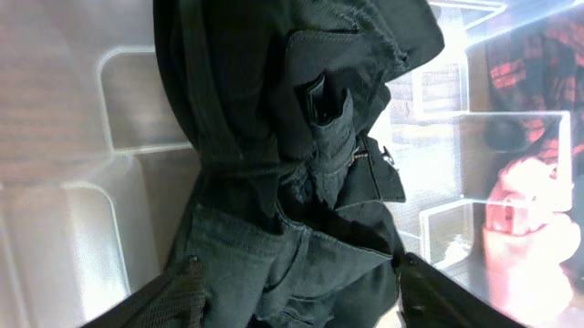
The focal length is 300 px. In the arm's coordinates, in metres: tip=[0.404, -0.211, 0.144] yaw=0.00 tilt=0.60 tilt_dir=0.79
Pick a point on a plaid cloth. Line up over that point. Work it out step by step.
Plaid cloth: pixel (536, 55)
Where the gripper would land: (245, 229)
Error right in the image: about 0.372 m
Error up in the image: about 0.156 m
Image right, in the arm's axes = (cos(yaw), sin(yaw)) = (cos(0.00), sin(0.00)) = (1.000, 0.000)
Image up, in the arm's axes = (-sin(yaw), cos(yaw)) = (0.000, 1.000)
Move = error right * image right + error up * image up = 0.372 * (1.000, 0.000) + 0.156 * (0.000, 1.000) = (0.372, 0.156) m
Target = tip + move = (0.404, -0.211) + (0.372, 0.156) = (0.776, -0.055) m
Length of the move = sqrt(0.372^2 + 0.156^2) = 0.403 m
Lined up before moving (within 0.02 m)? 0.403 >= 0.02, so no
